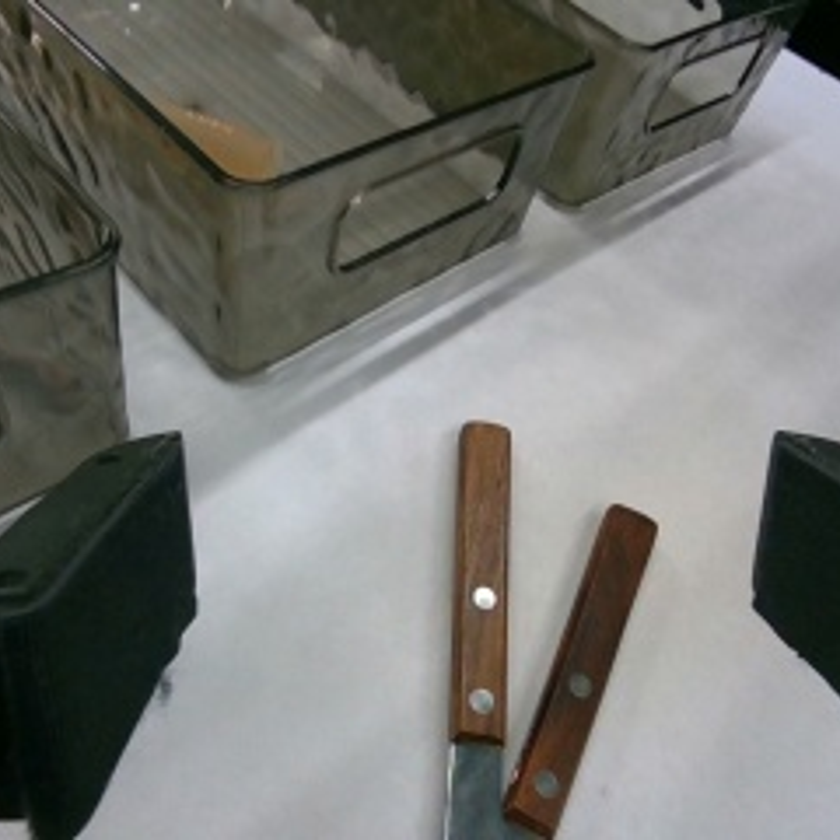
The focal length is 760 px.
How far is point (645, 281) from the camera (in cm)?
31.8
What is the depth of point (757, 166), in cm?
39.7
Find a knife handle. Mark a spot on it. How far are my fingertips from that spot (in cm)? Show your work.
Where the fingertips would meet: pixel (480, 471), depth ≈ 11.4 cm
Knife handle: pixel (547, 764), depth ≈ 18.2 cm
Ahead = object depth − fingertip depth = 18.2 − 11.4 = 6.8 cm
Right of the fingertips ≈ 2.2 cm
Down from the fingertips ≈ 7.5 cm
Distance = √(ahead² + right² + down²) = √(6.8² + 2.2² + 7.5²) = 10.4 cm
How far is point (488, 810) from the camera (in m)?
0.175
